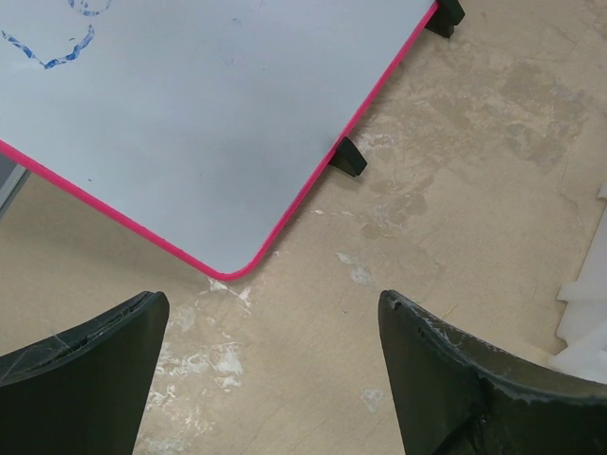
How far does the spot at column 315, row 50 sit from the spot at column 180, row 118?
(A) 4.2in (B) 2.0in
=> (A) 4.2in
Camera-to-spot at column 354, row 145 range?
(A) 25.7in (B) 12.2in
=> (B) 12.2in
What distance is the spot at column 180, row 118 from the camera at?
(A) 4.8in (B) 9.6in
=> (B) 9.6in
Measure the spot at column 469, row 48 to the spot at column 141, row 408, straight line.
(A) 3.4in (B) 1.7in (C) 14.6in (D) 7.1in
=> (C) 14.6in
